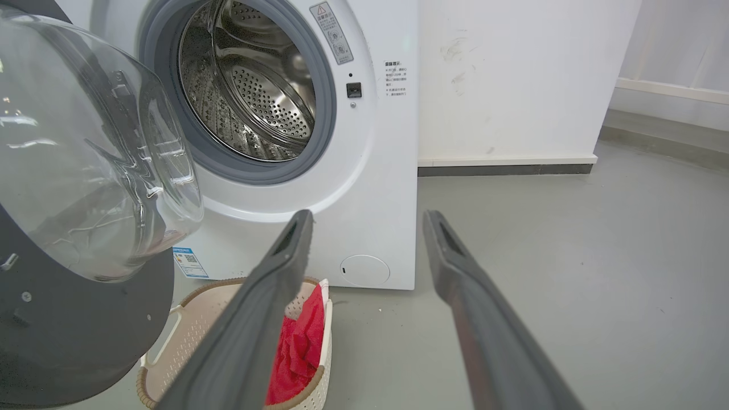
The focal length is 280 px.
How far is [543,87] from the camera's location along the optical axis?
90.1 centimetres

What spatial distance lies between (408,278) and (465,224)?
0.342 m

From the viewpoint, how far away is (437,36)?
33.89 inches

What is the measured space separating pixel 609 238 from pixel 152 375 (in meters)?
1.102

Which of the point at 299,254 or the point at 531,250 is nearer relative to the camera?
the point at 299,254

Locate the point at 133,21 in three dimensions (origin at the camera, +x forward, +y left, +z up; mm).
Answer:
(423, 356, 285)

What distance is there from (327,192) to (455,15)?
70.0 centimetres

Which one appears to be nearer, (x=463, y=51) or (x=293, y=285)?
(x=293, y=285)

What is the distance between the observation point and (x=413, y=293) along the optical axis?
691 millimetres

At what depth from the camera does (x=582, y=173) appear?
1.047 m

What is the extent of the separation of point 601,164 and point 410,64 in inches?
44.75

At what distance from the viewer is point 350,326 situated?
63.6 cm

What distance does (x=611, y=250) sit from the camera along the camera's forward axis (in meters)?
0.733

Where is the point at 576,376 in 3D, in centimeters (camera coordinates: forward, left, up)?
(49.9, -40.0, -32.2)

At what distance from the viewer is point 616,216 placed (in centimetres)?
83.6

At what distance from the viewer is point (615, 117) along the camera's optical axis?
1.317m

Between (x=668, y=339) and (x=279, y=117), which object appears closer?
(x=668, y=339)

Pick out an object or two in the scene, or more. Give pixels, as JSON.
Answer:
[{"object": "door", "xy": [86, 159]}]
